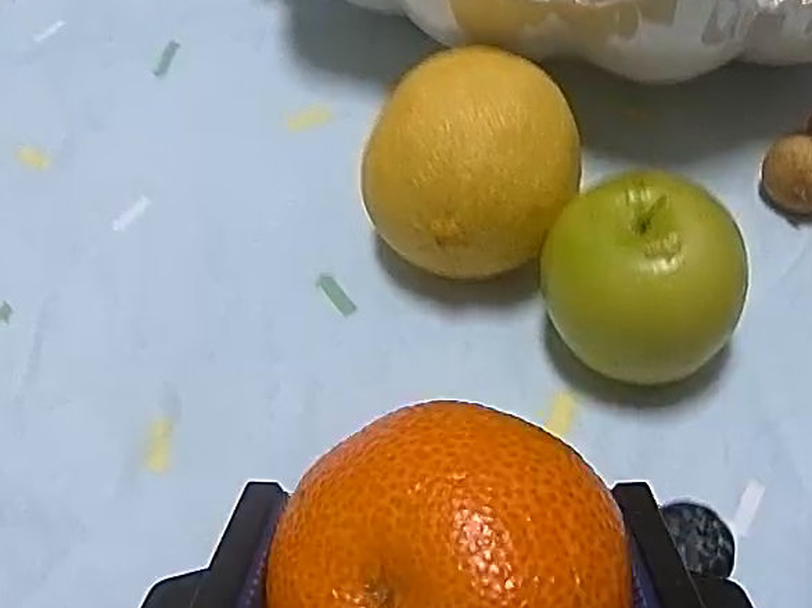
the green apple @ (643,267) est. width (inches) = 1.8
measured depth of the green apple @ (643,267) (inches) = 6.9
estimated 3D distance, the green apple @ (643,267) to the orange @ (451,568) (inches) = 4.1
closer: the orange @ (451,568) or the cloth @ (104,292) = orange
